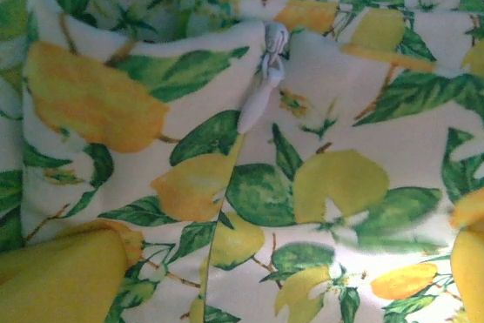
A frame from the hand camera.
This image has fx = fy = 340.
wrist-cam vertical offset from the gripper's centerline to the fabric @ (306,224) (centimetres; positive means down): -0.6
lateral gap from the gripper to the fabric @ (306,224) (centimetres; count right as positive): +0.6
